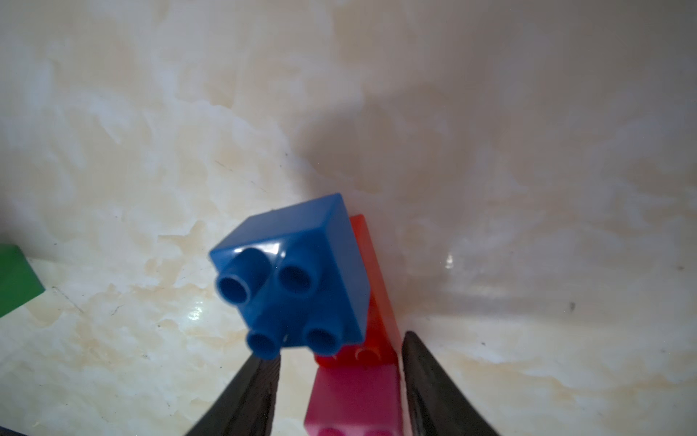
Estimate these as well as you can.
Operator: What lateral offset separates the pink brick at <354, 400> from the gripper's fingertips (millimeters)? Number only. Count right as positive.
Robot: 5
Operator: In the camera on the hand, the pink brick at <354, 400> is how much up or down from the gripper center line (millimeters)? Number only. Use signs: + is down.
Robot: 7
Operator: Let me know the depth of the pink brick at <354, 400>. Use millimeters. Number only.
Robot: 87
